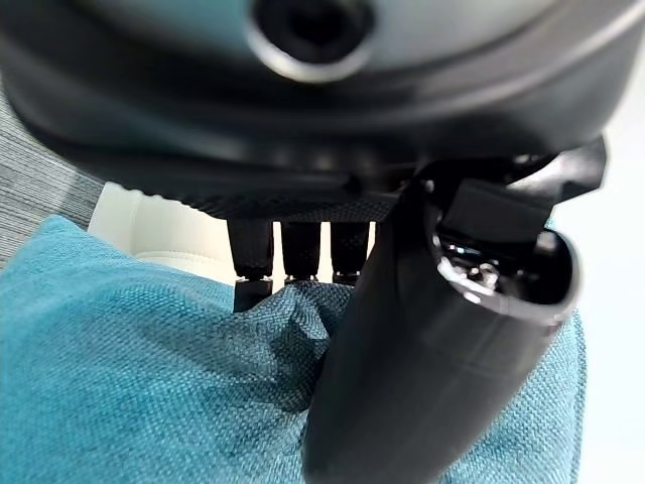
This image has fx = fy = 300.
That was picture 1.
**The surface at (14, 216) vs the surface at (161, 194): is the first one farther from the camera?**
yes

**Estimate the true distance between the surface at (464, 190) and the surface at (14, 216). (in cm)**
roughly 87.1 centimetres

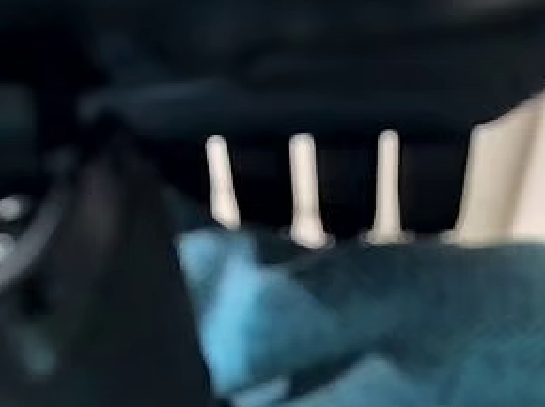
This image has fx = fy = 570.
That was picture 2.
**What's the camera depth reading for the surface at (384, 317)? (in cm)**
roughly 11.3 centimetres

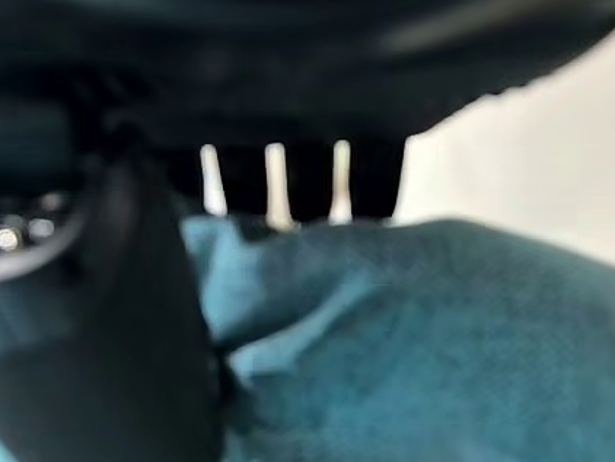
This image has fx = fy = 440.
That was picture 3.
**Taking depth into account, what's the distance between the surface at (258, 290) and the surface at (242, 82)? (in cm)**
roughly 6.0 centimetres

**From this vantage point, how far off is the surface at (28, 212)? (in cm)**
roughly 6.9 centimetres

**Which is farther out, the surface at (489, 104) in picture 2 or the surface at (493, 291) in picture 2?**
the surface at (493, 291) in picture 2

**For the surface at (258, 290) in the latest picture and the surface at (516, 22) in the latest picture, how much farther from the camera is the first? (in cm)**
roughly 5.0 centimetres

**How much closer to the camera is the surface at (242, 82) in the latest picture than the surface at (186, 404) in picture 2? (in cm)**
2.1 centimetres

